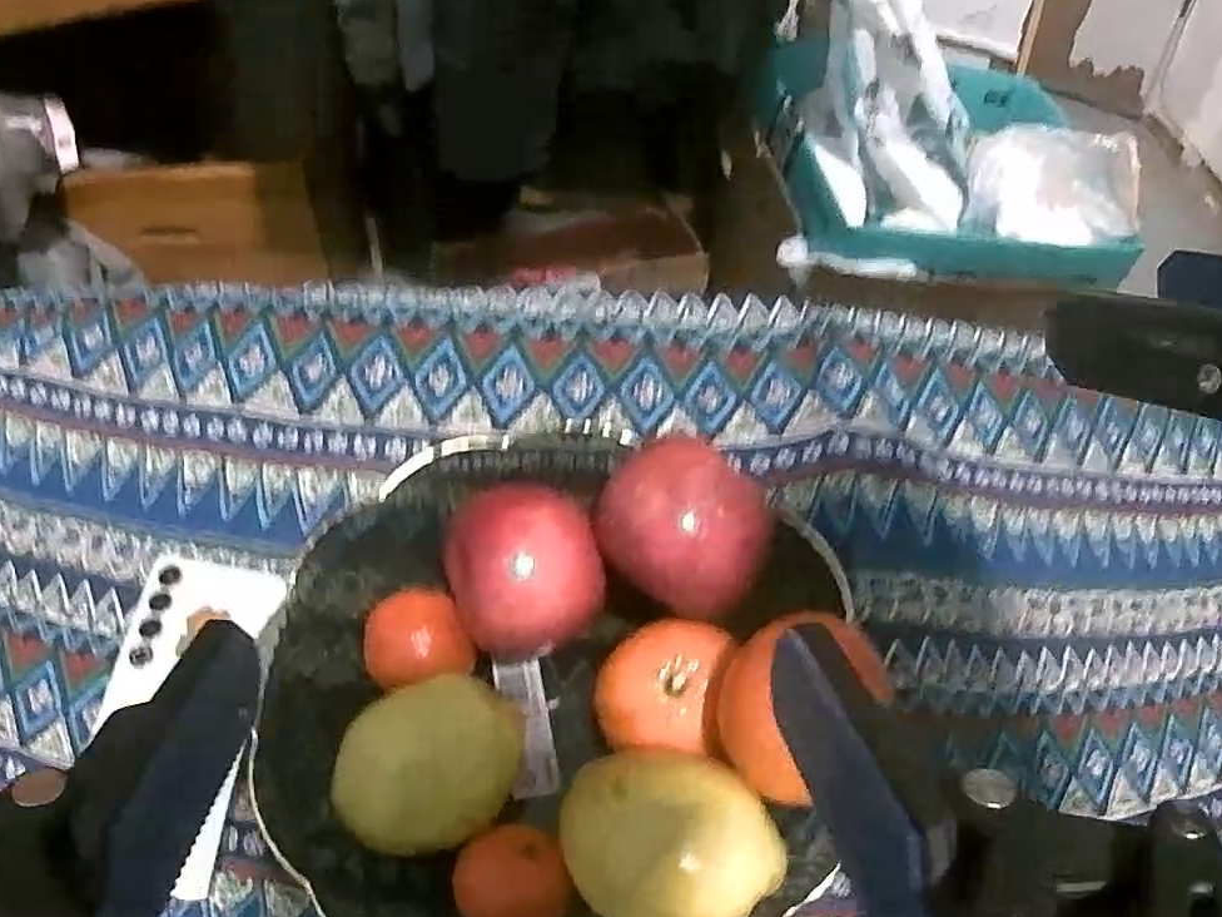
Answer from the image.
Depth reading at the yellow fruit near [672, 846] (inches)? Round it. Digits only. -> 8
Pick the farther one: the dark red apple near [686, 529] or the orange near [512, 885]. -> dark red apple
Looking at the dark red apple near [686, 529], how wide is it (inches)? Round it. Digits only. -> 3
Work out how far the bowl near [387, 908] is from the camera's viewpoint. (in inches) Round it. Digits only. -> 10
